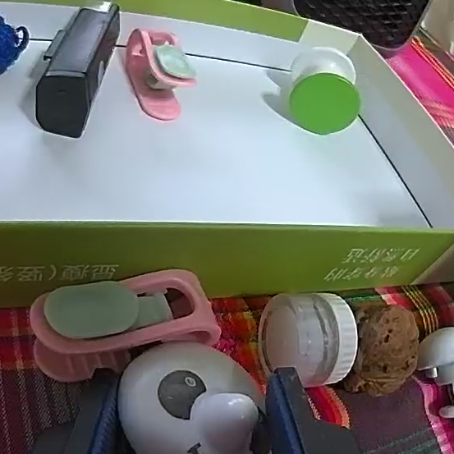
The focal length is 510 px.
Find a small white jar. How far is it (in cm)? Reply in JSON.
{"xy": [310, 341], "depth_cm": 12.7}
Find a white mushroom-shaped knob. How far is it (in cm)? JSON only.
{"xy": [447, 356], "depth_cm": 14.8}
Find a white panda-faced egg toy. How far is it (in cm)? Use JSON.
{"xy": [195, 427], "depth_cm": 10.7}
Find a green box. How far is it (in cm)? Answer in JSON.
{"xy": [143, 263], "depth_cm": 12.8}
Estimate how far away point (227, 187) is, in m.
0.189
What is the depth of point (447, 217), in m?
0.207
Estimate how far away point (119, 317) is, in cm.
11.8
